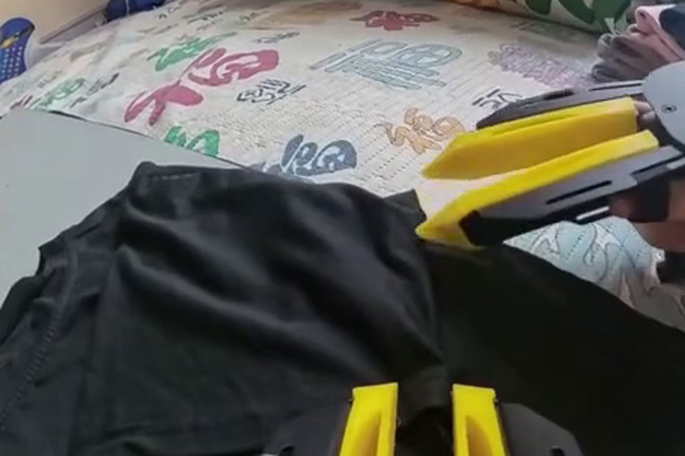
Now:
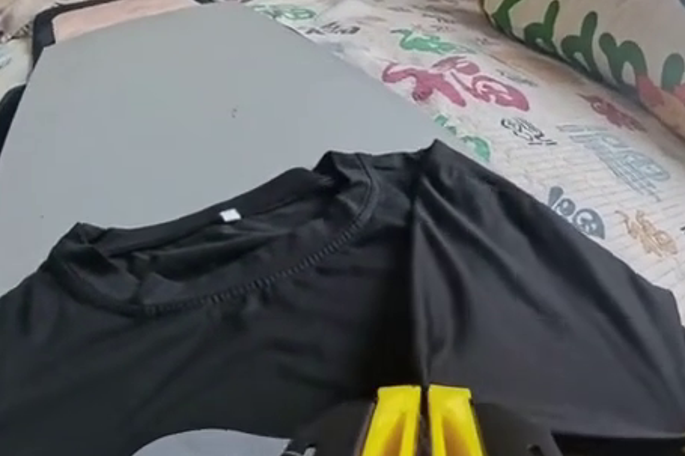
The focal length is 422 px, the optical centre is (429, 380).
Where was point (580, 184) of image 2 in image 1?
[329, 117]
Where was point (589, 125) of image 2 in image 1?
[354, 46]
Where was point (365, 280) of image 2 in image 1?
[71, 373]
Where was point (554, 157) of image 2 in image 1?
[300, 102]
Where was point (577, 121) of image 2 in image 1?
[339, 48]
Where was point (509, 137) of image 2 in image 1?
[245, 109]
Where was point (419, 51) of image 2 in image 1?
[172, 65]
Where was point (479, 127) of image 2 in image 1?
[211, 117]
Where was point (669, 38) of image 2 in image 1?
out of view
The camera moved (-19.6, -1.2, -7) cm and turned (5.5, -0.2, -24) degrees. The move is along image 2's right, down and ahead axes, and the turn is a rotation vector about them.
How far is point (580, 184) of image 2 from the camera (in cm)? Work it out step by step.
Same point in image 1: (329, 117)
Lens distortion: too large to triangulate
Depth by eye ≈ 51.8 cm
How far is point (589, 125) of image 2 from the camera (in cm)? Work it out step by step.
Same point in image 1: (354, 46)
Lens distortion: too large to triangulate
Depth by eye ≈ 67.0 cm
